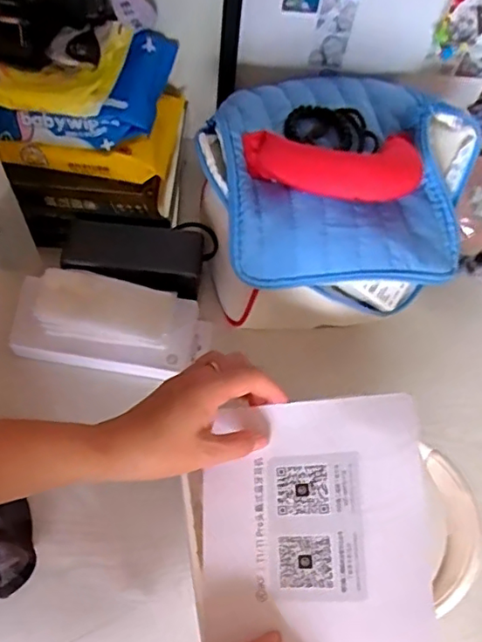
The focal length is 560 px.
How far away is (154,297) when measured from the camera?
1.725 feet

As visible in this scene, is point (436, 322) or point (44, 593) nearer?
point (44, 593)

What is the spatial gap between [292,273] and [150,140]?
19.3cm

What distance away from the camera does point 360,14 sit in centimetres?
54.9

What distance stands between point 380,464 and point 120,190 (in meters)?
0.36

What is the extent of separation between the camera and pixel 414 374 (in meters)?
0.56

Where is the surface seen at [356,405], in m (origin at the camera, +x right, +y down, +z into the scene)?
(0.081, 0.066, 0.414)

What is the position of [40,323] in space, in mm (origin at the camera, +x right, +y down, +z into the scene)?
(-188, 7, 516)

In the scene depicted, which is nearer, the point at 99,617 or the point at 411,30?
the point at 99,617

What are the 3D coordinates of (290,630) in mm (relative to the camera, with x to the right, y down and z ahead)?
(35, 210, 346)

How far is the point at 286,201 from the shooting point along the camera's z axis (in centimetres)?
47.8

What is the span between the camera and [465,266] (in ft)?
1.91

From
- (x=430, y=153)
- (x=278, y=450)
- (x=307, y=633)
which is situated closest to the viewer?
(x=307, y=633)

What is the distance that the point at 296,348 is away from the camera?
561 mm

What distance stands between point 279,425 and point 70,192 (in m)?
0.32

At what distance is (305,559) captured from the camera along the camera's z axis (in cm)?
36.8

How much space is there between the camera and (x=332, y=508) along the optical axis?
383mm

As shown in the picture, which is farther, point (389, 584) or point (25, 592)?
point (25, 592)

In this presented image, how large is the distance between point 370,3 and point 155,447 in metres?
0.40

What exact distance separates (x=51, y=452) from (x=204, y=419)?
0.345 ft

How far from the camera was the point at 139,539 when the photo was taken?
1.513ft

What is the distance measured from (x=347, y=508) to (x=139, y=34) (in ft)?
1.44

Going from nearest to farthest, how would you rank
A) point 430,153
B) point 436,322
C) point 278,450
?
point 278,450
point 430,153
point 436,322
